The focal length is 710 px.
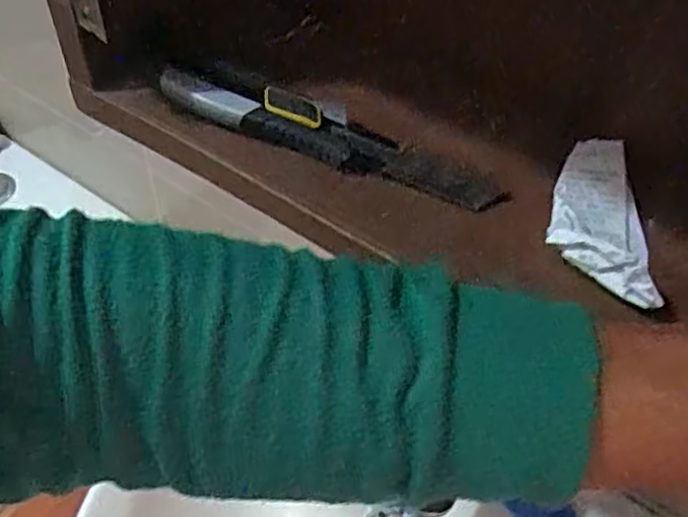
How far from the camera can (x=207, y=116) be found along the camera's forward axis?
1.154 feet

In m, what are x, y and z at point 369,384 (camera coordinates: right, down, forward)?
(0.008, 0.038, 0.218)

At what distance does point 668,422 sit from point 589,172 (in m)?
0.147

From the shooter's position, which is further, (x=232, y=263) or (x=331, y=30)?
(x=331, y=30)

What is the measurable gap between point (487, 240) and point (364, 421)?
12.4 centimetres

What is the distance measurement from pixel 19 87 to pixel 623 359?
0.837m

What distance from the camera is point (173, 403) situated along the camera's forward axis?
0.701 feet

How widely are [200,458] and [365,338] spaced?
0.063m

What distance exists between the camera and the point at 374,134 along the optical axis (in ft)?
1.115

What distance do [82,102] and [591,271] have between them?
266 millimetres

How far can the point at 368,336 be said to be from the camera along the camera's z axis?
0.225 metres

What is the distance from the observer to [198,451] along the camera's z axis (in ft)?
0.730

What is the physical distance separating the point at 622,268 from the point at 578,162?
68 mm

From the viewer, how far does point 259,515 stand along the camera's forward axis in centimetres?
64.8

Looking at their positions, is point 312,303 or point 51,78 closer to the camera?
point 312,303

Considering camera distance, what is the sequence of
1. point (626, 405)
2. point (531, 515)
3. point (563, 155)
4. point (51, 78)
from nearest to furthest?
point (626, 405), point (563, 155), point (531, 515), point (51, 78)

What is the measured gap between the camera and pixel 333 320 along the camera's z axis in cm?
22.5

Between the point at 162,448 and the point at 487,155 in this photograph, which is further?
the point at 487,155

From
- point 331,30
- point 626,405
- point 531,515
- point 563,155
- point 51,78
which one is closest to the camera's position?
point 626,405

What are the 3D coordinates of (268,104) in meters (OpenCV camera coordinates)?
(-0.036, -0.074, 0.336)

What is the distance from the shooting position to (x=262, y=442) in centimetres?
22.0

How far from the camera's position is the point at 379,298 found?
0.235m

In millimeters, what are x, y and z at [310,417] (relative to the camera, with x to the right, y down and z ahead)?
(-10, 47, 216)
